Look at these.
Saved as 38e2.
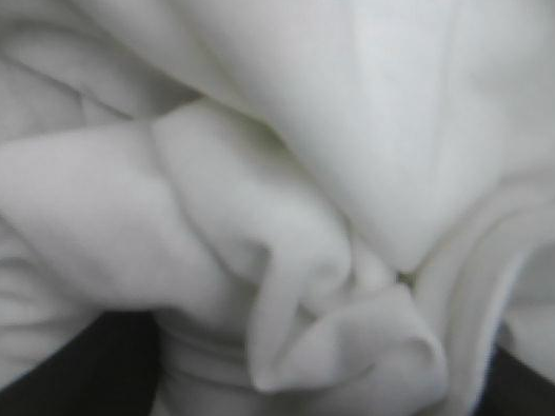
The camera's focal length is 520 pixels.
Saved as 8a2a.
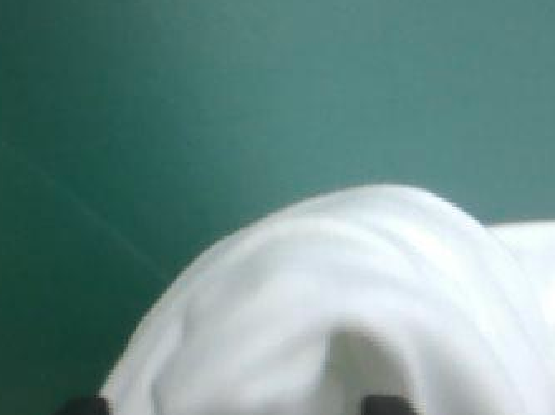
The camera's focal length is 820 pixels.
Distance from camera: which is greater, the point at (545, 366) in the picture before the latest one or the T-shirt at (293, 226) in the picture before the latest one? the point at (545, 366) in the picture before the latest one
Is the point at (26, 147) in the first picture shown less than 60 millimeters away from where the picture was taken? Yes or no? no
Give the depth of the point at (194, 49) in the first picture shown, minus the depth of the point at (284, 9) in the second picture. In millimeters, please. -155 millimeters
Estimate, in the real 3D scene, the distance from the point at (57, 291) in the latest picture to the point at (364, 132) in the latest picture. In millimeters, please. 95 millimeters
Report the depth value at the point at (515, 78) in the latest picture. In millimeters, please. 223 millimeters
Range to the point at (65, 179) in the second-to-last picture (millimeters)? 81 millimeters
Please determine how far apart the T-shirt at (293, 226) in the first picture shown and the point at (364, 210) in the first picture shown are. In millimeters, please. 11 millimeters
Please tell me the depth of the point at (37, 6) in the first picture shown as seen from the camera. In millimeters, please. 88 millimeters
